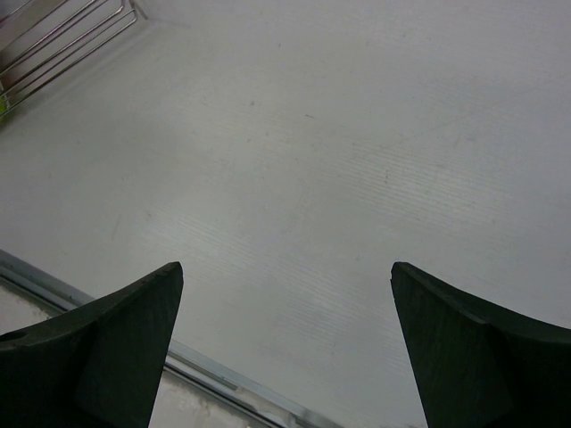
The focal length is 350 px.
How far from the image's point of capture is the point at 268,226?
35.4 cm

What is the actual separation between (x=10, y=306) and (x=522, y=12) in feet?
2.06

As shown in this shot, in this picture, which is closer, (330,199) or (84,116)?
(330,199)

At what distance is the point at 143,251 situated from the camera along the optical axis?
0.39 m

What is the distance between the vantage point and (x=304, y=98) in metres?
0.35

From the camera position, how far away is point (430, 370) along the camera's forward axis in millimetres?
110

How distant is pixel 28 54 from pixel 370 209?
45.1cm

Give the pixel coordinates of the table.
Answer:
(356, 134)

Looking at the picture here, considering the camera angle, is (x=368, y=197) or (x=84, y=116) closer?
(x=368, y=197)

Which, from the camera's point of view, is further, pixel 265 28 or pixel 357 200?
pixel 265 28

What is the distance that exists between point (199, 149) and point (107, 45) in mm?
173

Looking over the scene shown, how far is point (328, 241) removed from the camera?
339mm

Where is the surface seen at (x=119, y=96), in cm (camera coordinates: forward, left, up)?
(39.9, 19.6, 13.7)

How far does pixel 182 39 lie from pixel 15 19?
234mm

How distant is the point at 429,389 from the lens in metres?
0.11

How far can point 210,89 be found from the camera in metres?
0.37

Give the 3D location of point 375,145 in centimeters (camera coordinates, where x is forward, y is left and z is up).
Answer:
(33.0, -8.0, 6.6)

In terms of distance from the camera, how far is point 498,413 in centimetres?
7.5
